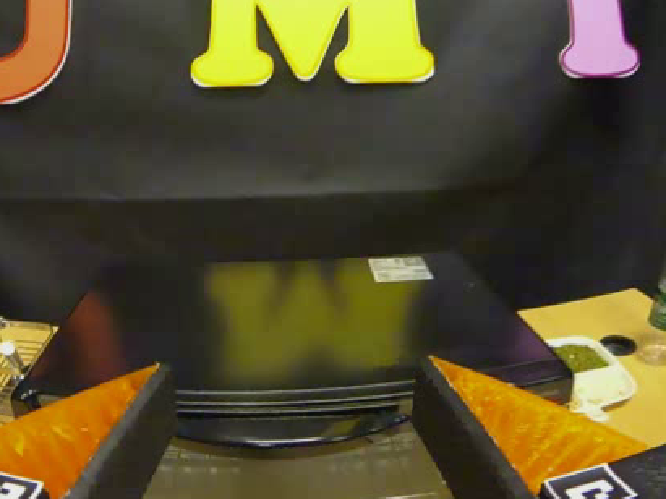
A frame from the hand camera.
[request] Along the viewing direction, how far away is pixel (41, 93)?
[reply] 56.8 centimeters
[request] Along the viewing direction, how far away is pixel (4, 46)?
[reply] 53.7 centimeters
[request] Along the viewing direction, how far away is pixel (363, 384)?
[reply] 26.5 centimeters
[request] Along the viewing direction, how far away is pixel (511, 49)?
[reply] 65.0 centimeters
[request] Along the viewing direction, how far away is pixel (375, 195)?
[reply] 69.1 centimeters
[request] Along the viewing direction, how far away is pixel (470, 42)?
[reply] 63.9 centimeters
